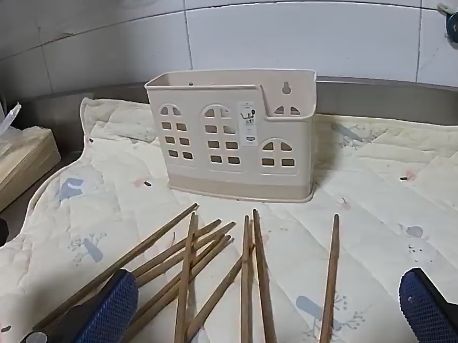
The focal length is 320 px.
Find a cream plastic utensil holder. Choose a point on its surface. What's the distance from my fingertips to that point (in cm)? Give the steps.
Where the fingertips would meet: pixel (268, 270), depth ≈ 12.9 cm
Cream plastic utensil holder: pixel (235, 133), depth ≈ 34.4 cm
Forward = object depth − fingertip depth = 34.4 − 12.9 = 21.5 cm
Right of the fingertips ≈ -3.3 cm
Down from the fingertips ≈ -8.8 cm
Distance = √(forward² + right² + down²) = √(21.5² + (-3.3)² + (-8.8)²) = 23.5 cm
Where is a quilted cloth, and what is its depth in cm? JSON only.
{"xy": [431, 197], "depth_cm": 36.9}
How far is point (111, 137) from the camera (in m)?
0.501
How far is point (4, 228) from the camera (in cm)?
14.2
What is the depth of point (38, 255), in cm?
31.3
